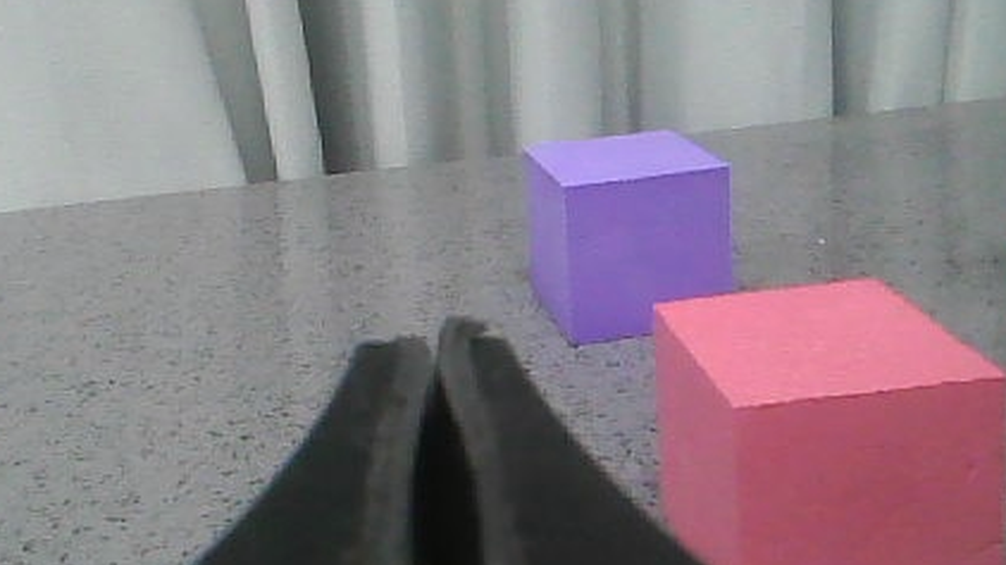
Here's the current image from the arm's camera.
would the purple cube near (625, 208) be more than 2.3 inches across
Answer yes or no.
yes

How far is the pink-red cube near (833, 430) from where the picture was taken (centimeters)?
24.6

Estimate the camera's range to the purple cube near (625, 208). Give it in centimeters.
40.9

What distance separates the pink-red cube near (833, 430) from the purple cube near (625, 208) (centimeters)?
16.8

